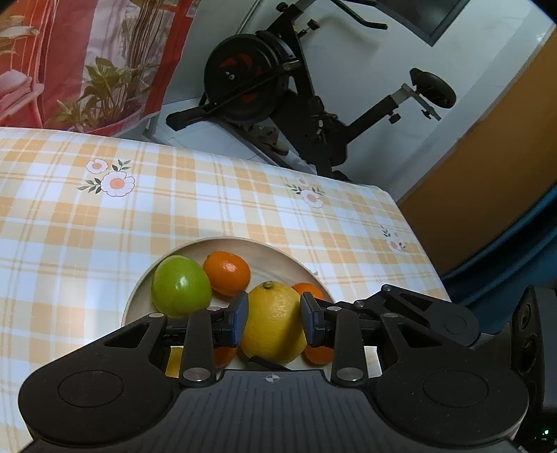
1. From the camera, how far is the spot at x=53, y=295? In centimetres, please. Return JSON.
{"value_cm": 14.6}
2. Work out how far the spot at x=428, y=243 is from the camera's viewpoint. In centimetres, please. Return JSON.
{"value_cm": 75.5}
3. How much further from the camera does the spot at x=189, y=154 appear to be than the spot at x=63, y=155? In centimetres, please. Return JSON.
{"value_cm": 10.0}
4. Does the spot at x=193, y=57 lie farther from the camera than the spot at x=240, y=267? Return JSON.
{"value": true}
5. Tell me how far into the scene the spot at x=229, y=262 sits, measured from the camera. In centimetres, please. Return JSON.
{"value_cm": 20.4}
